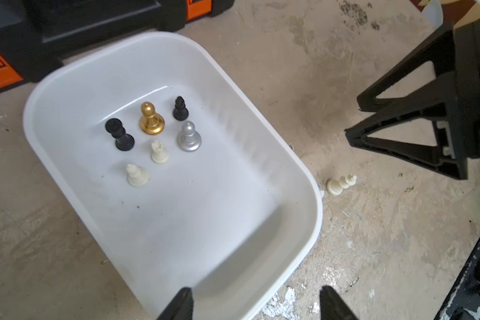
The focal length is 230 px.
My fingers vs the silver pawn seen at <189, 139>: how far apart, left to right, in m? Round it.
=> left 0.08 m
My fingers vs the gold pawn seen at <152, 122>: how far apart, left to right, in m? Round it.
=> left 0.11 m
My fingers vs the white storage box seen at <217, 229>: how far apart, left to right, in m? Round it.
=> left 0.04 m
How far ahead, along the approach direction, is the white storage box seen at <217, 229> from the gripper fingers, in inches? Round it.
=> approximately 5 in
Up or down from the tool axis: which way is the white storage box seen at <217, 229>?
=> down
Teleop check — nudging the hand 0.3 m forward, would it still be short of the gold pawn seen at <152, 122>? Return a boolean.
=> false
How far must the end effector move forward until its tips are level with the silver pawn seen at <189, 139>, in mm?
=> approximately 177 mm
